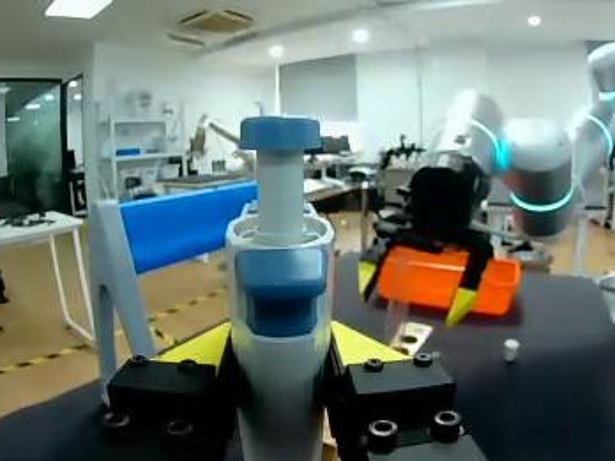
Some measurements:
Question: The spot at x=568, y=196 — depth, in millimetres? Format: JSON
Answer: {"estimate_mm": 441}

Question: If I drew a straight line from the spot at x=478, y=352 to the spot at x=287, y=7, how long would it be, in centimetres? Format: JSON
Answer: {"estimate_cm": 419.4}

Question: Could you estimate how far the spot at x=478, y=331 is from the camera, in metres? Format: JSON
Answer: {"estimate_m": 0.591}

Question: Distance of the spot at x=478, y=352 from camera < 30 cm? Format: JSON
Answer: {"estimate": false}

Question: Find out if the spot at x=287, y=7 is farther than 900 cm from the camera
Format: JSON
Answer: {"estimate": false}

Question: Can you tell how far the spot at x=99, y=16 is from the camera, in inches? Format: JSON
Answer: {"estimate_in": 125.8}

